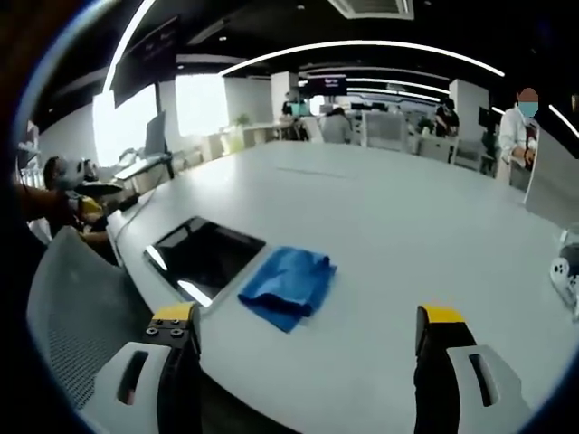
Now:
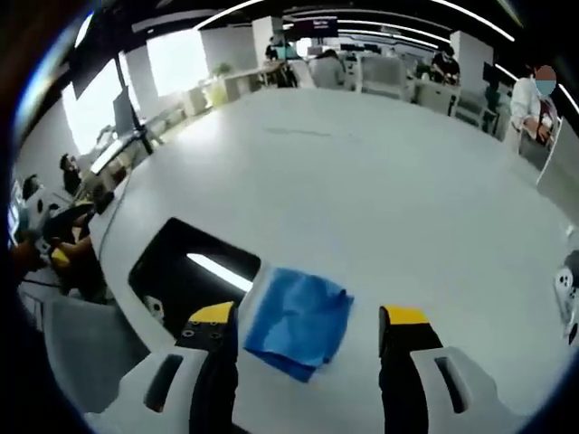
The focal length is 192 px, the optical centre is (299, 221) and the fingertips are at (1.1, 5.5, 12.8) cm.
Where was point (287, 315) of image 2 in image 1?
[281, 273]
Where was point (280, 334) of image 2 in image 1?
[273, 283]
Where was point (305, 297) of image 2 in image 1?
[296, 261]
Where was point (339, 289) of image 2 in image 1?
[323, 256]
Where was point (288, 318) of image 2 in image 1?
[281, 275]
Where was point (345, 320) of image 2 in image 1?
[328, 282]
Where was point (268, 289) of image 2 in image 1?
[268, 258]
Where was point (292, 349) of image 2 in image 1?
[281, 290]
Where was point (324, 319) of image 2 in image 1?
[310, 276]
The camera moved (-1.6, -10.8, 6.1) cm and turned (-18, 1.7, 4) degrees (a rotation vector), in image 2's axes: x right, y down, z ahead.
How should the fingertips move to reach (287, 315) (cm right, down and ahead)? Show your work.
Match in image 1: (281, 273)
Lens distortion: too large to triangulate
Depth by eye ≈ 18.1 cm
Right of the camera ≈ -1.3 cm
Down from the camera ≈ 9.8 cm
From the fingertips = (right, down, depth) − fingertips = (-1.3, 9.8, 18.1) − (1.1, 5.5, 12.8) = (-2.4, 4.3, 5.3) cm
If I closed now, would that point be between the fingertips? no
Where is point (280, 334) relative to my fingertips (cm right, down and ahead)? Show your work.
Match in image 1: (273, 283)
Lens distortion: too large to triangulate
Depth by eye ≈ 16.5 cm
Right of the camera ≈ -1.9 cm
Down from the camera ≈ 11.2 cm
From the fingertips = (right, down, depth) − fingertips = (-1.9, 11.2, 16.5) − (1.1, 5.5, 12.8) = (-3.0, 5.7, 3.7) cm
If I closed now, would that point be between the fingertips? no
